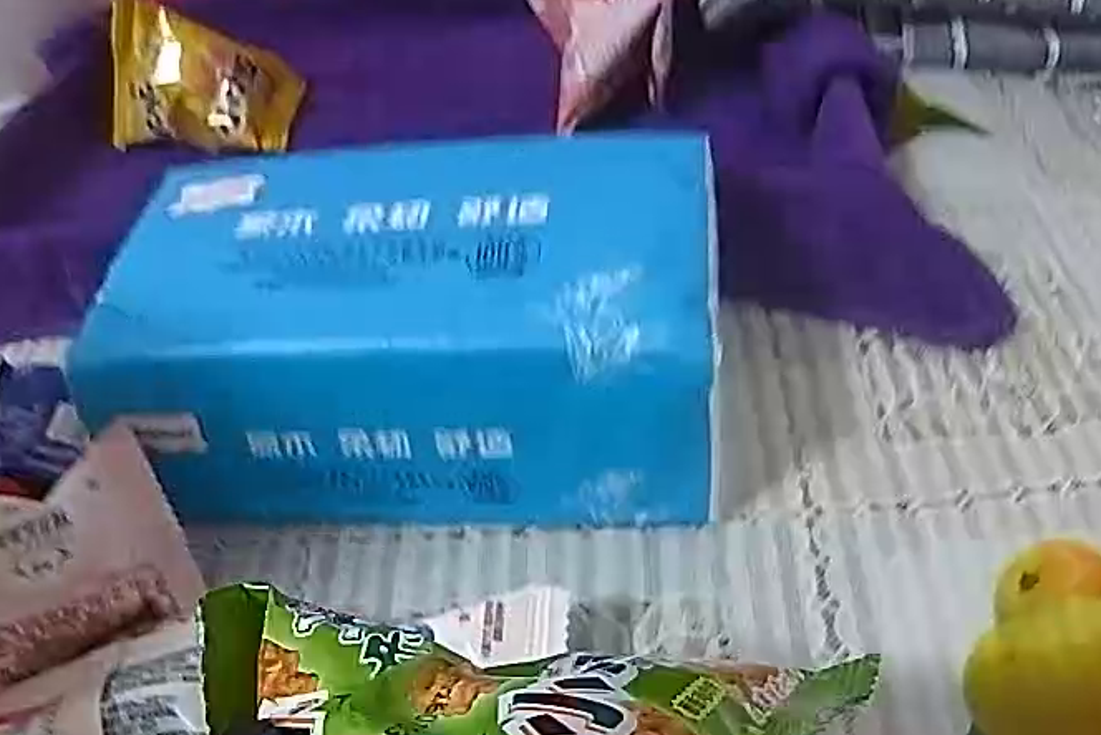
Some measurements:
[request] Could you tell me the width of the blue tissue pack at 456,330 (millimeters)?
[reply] Just about 98 millimeters.
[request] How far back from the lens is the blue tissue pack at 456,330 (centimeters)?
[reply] Approximately 21.3 centimeters.
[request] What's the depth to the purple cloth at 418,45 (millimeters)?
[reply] It's about 424 millimeters away.
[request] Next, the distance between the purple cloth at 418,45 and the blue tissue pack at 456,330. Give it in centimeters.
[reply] About 26.8 centimeters, straight-line.
